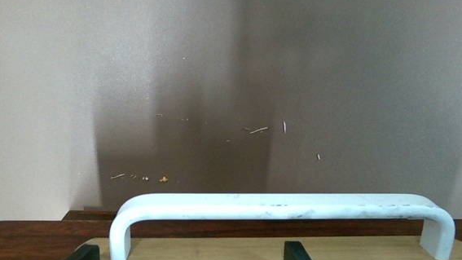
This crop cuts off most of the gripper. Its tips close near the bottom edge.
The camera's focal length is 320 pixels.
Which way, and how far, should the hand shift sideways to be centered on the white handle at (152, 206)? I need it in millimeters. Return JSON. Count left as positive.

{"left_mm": 17}

